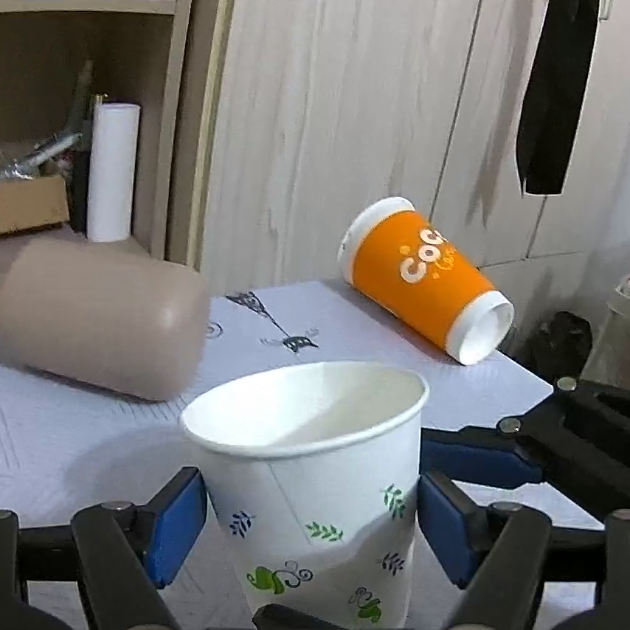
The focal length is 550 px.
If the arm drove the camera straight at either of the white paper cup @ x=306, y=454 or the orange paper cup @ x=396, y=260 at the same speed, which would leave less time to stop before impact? the white paper cup
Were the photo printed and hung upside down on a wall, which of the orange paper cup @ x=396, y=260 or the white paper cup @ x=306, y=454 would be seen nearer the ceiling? the white paper cup
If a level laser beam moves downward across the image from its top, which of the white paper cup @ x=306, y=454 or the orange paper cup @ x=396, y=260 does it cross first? the orange paper cup
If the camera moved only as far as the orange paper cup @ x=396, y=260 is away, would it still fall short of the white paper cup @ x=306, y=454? no
